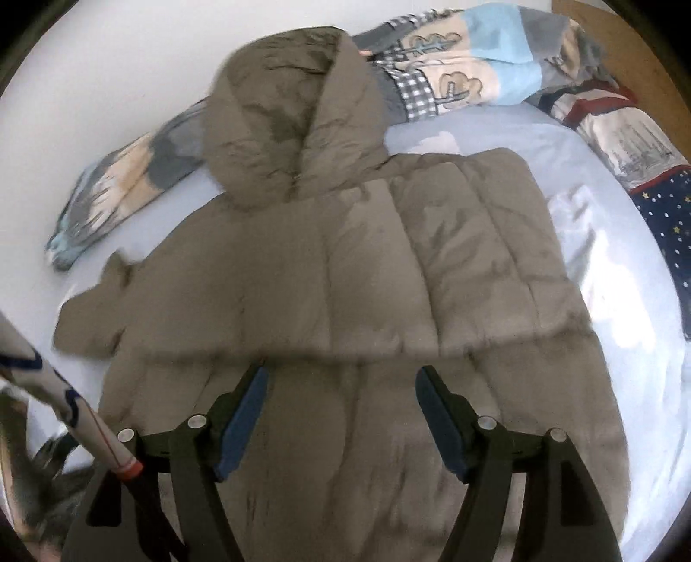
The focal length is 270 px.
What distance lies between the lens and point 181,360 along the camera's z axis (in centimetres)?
20.7

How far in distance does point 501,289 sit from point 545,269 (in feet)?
0.153

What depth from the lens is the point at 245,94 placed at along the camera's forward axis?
278 mm

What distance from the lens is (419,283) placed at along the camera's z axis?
0.181 metres

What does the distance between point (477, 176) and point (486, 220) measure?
0.053 m

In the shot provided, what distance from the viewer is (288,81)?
29.4cm

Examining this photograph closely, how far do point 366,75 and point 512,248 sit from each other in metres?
0.279

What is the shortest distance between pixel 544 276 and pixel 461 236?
72 millimetres

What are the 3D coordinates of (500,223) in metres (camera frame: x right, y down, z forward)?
(0.125, -0.059, 0.175)

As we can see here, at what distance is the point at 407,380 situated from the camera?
15.8cm

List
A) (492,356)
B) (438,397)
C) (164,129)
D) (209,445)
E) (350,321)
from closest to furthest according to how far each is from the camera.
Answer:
(209,445)
(438,397)
(492,356)
(350,321)
(164,129)

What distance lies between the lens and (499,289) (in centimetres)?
15.8

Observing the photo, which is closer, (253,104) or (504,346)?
(504,346)

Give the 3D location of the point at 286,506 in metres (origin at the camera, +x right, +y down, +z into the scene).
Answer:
(-0.034, 0.131, 0.129)

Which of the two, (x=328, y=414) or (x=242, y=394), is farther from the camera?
(x=328, y=414)

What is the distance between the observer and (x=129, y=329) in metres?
0.246

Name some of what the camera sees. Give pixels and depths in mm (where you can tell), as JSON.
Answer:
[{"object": "red band", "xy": [130, 470]}, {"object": "hood", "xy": [294, 121], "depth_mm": 323}, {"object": "wooden headboard", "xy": [626, 52]}, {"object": "rolled patterned quilt", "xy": [454, 78]}]

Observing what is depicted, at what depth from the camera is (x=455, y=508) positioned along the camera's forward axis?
105 millimetres
